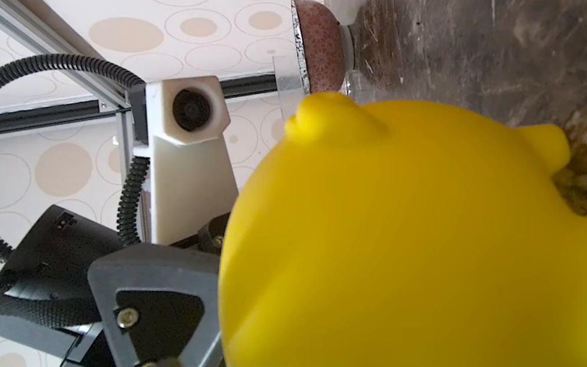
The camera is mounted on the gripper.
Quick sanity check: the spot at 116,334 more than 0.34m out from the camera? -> no
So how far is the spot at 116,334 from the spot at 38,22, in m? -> about 0.60m
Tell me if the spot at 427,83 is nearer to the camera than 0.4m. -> yes
